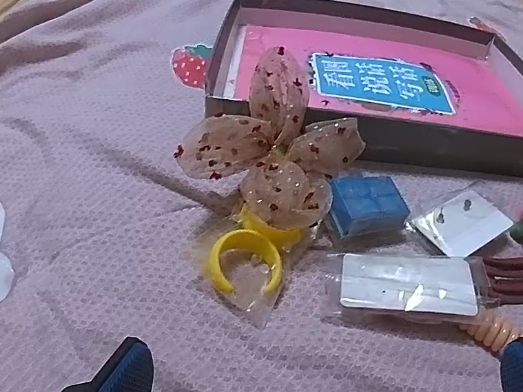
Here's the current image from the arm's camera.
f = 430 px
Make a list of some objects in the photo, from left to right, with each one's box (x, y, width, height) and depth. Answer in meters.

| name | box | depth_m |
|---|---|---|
| sheer fabric bow | [174, 47, 191, 182] | 0.218 |
| clear plastic packet | [187, 208, 130, 121] | 0.221 |
| yellow ring | [206, 229, 77, 65] | 0.218 |
| yellow ring | [238, 205, 66, 45] | 0.224 |
| clear plastic packet | [328, 253, 165, 70] | 0.212 |
| clear plastic packet | [407, 185, 106, 73] | 0.254 |

